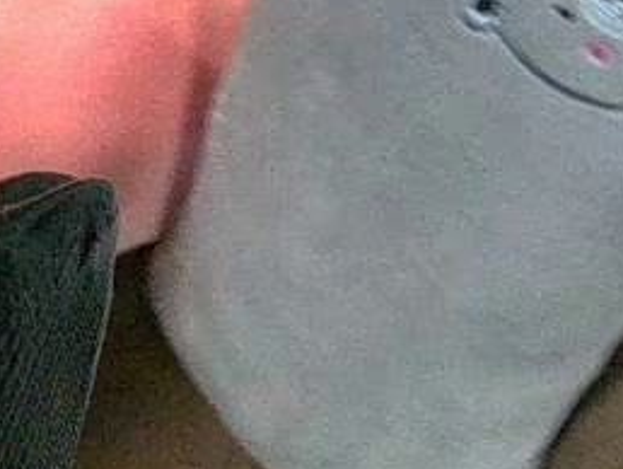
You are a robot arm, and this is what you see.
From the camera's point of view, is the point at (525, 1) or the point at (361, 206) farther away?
The point at (361, 206) is further.

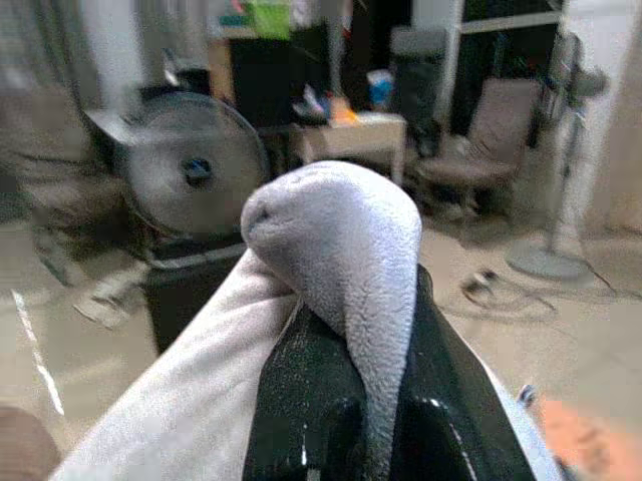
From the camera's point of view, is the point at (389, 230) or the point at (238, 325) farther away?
The point at (238, 325) is further.

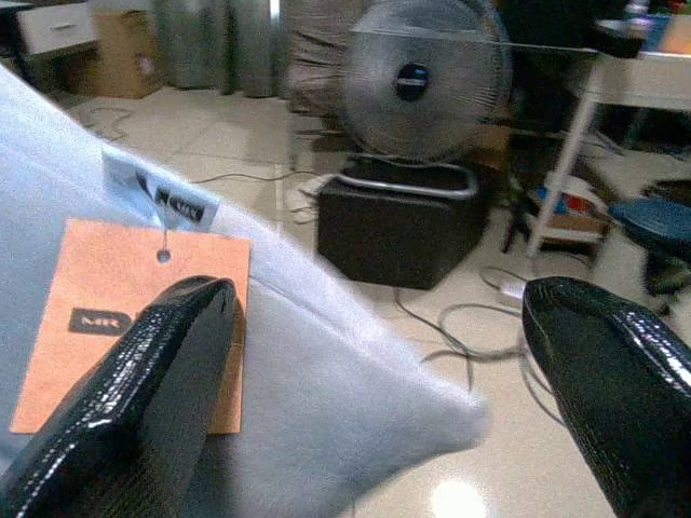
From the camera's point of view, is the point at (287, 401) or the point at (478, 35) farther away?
The point at (478, 35) is further.

